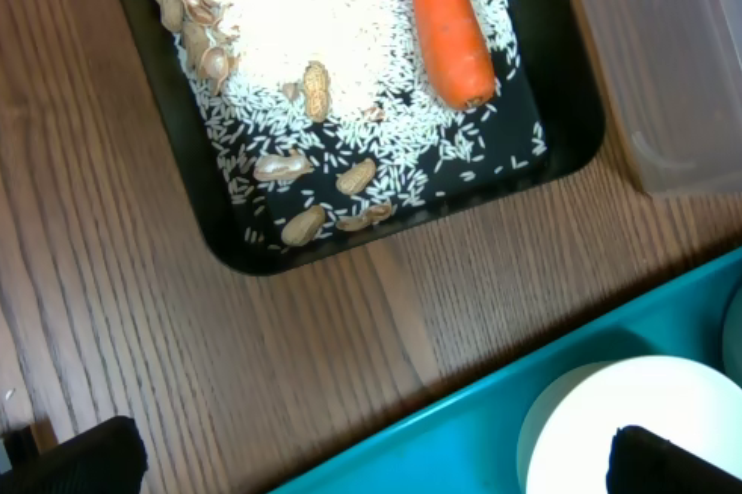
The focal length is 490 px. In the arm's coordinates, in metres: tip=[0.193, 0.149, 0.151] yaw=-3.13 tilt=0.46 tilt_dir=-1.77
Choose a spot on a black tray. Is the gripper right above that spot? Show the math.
Black tray: pixel (227, 225)
Where the gripper would land: (344, 335)
Error right in the picture: about -0.057 m
Error up in the picture: about 0.055 m
Picture right, in the arm's axes = (cos(yaw), sin(yaw)) = (cos(-3.13), sin(-3.13)) = (-1.000, -0.012)
Picture up, in the arm's axes = (-sin(yaw), cos(yaw)) = (0.012, -1.000)
Move = error right * picture right + error up * picture up = -0.057 * (-1.000, -0.012) + 0.055 * (0.012, -1.000) = (0.058, -0.054) m
New position = tip + move = (0.193, 0.149) + (0.058, -0.054) = (0.251, 0.095) m
Distance to move = sqrt(0.058^2 + (-0.054)^2) = 0.079 m
Lined up (within 0.02 m)? 0.079 >= 0.02, so no
